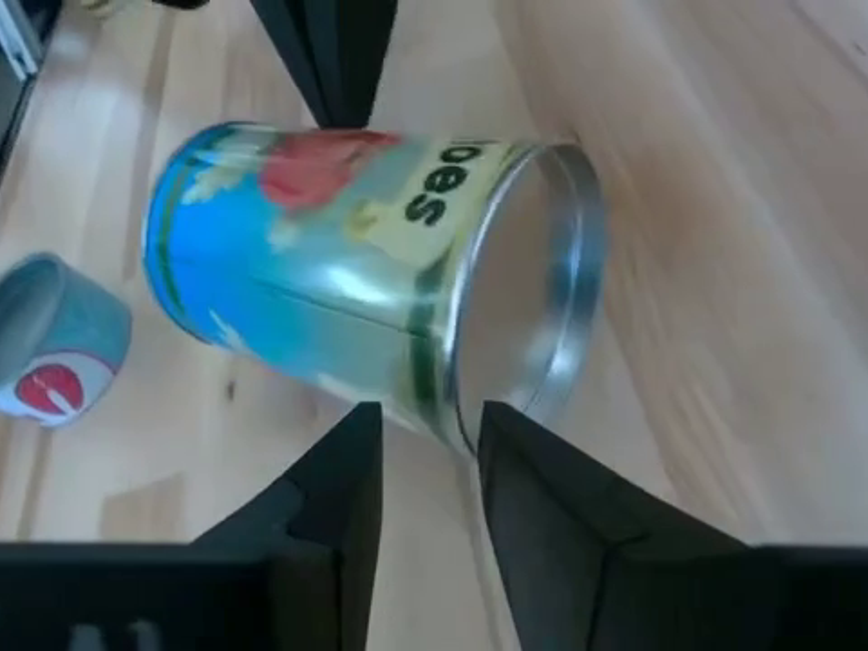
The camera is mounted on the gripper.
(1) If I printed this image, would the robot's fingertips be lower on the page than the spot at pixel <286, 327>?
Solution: yes
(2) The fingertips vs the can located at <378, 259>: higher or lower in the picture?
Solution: lower
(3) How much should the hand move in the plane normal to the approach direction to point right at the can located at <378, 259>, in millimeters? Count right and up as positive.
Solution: [-10, 30]
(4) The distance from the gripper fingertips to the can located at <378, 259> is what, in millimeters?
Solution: 33
